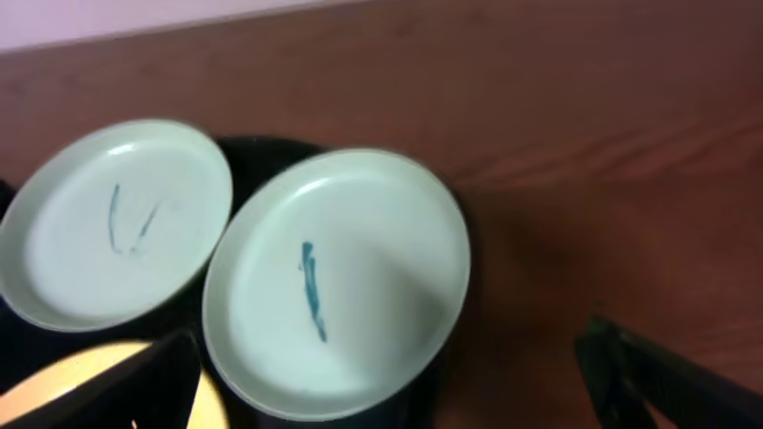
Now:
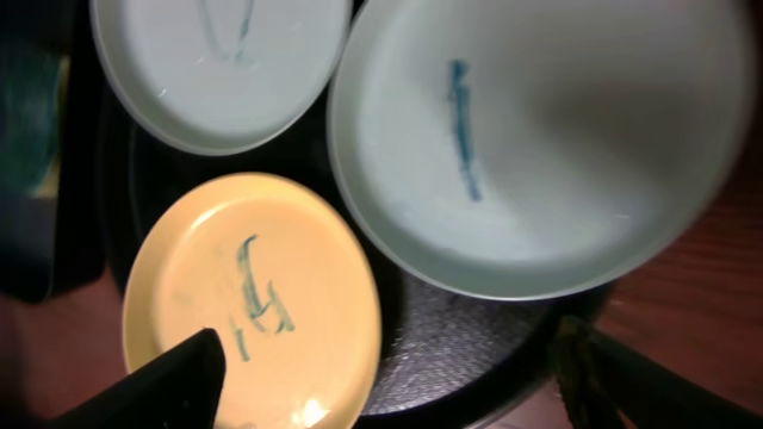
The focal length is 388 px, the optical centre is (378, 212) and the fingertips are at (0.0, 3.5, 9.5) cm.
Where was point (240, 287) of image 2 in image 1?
out of view
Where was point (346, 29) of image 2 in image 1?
[226, 224]
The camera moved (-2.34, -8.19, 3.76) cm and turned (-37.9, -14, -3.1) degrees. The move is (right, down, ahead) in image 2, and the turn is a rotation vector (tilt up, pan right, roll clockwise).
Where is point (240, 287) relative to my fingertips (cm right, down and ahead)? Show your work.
Match in image 1: out of view, so can't triangulate
Depth by eye ≈ 25.8 cm
Right of the camera = (x - centre x) * depth / focal length = (240 - 378) * 25.8 / 388 = -9.2 cm
Down from the camera = (y - centre y) * depth / focal length = (287 - 212) * 25.8 / 388 = 5.0 cm
Offset = (right, down, depth) - fingertips = (-9.2, 5.0, 25.8) - (0.0, 3.5, 9.5) = (-9.2, 1.5, 16.3) cm
Between the fingers? no
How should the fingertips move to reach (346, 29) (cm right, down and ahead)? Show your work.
Match in image 1: (226, 224)
Lens distortion: small
Without the rotation = (226, 224) rotated by (37.9, 14, 3.1) degrees = (316, -70)
Disparity in y = -70 - 29 = -99 px
Pixels from centre = -70 - 212 = -282 px
Depth = (focal length * move down - pixels from centre * move ahead) / disparity = (388 * (-8.19) - (-282) * 3.76) / (-99) = (-3177.72 - (-1060.32)) / (-99) = -2117.4 / (-99) = 21.4 cm
Right of the camera = (x - centre x) * depth / focal length = (346 - 378) * 21.4 / 388 = -1.8 cm
Down from the camera = (y - centre y) * depth / focal length = (29 - 212) * 21.4 / 388 = -10.1 cm
Offset = (right, down, depth) - fingertips = (-1.8, -10.1, 21.4) - (0.0, 3.5, 9.5) = (-1.8, -13.6, 11.9) cm
Between the fingers? no
